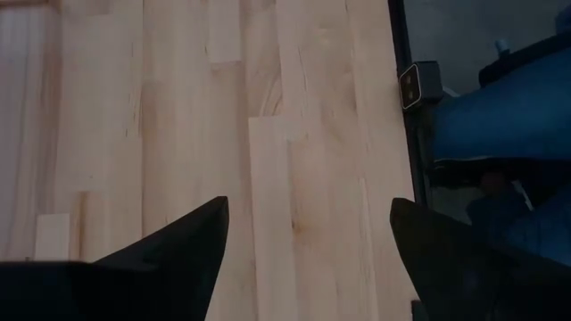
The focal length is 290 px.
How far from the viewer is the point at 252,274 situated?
34.2cm

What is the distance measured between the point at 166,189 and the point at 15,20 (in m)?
0.324

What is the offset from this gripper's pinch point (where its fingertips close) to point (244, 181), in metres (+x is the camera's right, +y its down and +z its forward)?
(-0.063, 0.004, 0.249)

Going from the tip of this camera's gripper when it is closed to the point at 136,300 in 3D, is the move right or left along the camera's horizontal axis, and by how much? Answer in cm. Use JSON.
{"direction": "left", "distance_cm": 3.7}

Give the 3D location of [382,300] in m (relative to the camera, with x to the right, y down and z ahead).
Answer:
(0.111, 0.160, 0.335)

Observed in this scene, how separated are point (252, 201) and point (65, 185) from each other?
0.788ft

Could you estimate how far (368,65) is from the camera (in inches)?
14.86

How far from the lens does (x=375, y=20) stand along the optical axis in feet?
1.267

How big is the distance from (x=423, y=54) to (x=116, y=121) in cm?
78.8

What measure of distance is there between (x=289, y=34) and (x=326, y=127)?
0.137m

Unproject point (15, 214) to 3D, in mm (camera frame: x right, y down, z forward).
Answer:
(-341, 64, 358)

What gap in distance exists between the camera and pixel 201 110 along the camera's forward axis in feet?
1.224

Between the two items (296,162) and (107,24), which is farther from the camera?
(107,24)

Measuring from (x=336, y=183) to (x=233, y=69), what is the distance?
0.200m

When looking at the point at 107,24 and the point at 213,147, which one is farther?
the point at 107,24

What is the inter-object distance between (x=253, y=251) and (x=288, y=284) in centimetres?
5.6

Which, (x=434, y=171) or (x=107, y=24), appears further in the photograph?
(x=107, y=24)

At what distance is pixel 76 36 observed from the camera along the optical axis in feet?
1.286

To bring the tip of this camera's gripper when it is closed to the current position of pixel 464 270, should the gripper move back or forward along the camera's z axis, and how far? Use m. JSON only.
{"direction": "back", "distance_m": 0.041}

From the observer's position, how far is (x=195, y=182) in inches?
14.16

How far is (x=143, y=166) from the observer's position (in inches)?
14.33

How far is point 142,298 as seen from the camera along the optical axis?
0.054m

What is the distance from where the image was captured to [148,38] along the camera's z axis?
1.276 ft

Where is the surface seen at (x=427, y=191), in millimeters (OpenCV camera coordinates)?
(172, 35, 352)

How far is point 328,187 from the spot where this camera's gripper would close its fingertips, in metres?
0.250
